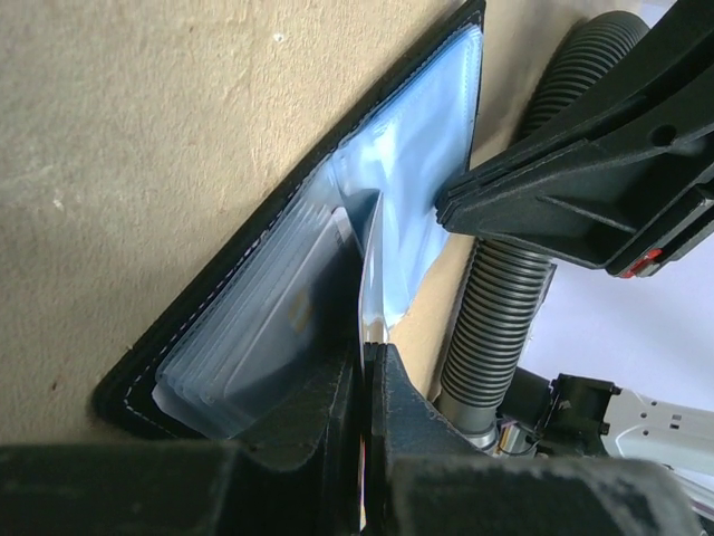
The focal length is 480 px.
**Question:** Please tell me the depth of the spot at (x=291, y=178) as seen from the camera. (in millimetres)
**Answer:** Approx. 119 millimetres.

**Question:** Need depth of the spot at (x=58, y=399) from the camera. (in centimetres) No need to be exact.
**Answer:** Approx. 9 centimetres.

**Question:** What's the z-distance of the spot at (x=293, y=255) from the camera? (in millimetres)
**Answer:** Approx. 119 millimetres.

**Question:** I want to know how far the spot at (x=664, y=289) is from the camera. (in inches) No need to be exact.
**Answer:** Approx. 28 inches.

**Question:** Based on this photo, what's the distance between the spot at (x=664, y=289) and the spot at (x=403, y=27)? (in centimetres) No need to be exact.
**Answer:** Approx. 74 centimetres.

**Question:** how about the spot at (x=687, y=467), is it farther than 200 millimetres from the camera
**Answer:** Yes.

